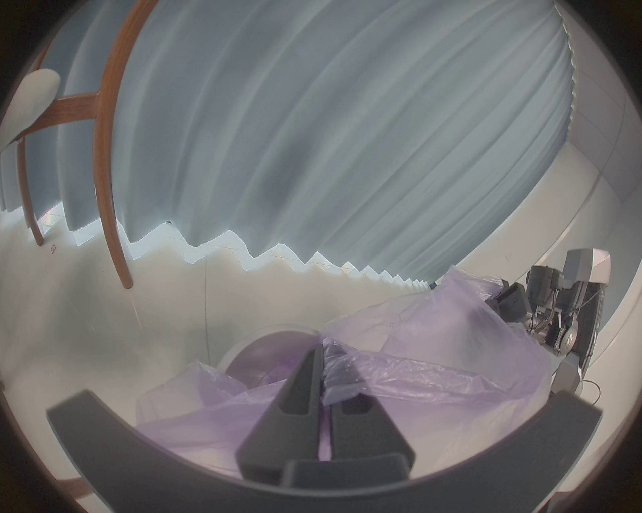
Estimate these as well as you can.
Query: How far from the camera would you say the spot at (x=293, y=155) is?
Result: About 356 mm
Query: How far from the camera would you say the spot at (x=425, y=279) is?
Result: About 1545 mm
Query: How far from the camera would you say the spot at (x=410, y=225) is?
Result: About 758 mm
Query: How far from the camera would you say the spot at (x=277, y=182) is?
Result: About 395 mm
Query: How far from the camera would you say the spot at (x=222, y=146) is?
Result: About 274 mm
Query: How far from the camera would you say the spot at (x=198, y=340) is?
Result: About 321 mm
